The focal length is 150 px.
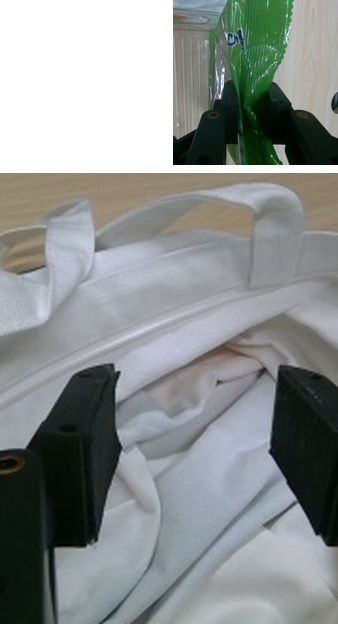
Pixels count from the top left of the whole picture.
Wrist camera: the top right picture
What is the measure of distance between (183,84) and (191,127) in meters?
0.06

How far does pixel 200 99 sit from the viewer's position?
8.01 inches

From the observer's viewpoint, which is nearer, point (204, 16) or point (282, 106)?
point (282, 106)

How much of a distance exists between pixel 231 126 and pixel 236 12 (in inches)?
2.34

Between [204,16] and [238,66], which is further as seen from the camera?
[204,16]

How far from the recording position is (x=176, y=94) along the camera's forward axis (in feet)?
0.62

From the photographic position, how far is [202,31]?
0.19 m

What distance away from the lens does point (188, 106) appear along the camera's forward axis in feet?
0.65

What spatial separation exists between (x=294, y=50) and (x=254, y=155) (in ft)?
0.69

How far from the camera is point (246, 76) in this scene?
0.272 ft

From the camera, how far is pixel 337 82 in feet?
1.02

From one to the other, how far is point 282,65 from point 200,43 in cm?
13.3

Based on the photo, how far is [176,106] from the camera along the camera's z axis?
19.1cm

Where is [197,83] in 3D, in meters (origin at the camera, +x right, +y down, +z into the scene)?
(-0.081, 0.001, 0.198)

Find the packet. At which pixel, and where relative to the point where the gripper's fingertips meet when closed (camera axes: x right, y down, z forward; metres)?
[255, 51], offset (0.006, -0.025, -0.032)

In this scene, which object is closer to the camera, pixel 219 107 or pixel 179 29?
pixel 219 107

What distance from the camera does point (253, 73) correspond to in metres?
0.08

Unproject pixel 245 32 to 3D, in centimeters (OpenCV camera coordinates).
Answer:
(-0.5, -2.6, 7.8)
